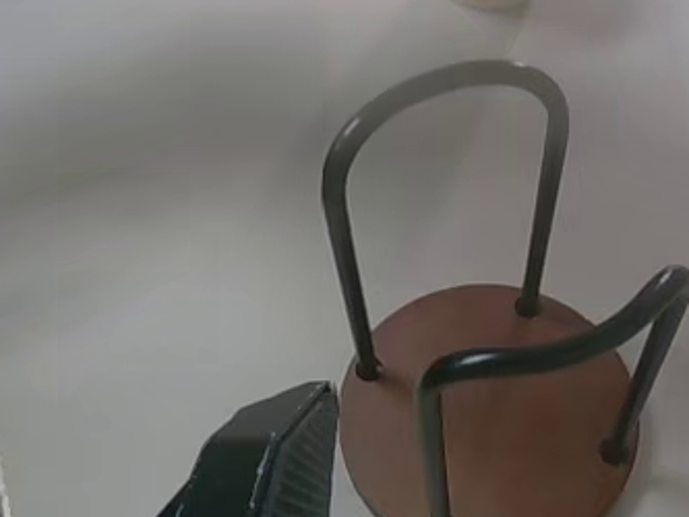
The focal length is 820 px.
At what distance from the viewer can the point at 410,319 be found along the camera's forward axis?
0.29 metres

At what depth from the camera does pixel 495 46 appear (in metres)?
0.39

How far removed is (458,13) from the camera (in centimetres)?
40.8

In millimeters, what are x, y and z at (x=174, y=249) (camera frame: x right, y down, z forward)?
(-67, -3, 340)

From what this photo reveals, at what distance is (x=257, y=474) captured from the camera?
7.4 cm

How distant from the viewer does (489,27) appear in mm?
400

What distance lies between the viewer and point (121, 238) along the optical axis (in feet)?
1.14

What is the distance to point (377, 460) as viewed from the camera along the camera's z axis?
0.27 metres

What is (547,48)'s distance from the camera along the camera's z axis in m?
0.39

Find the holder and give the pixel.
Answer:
[505,402]

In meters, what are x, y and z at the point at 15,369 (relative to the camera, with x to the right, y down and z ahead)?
(-0.122, 0.042, 0.319)

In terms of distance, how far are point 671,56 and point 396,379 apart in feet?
0.71
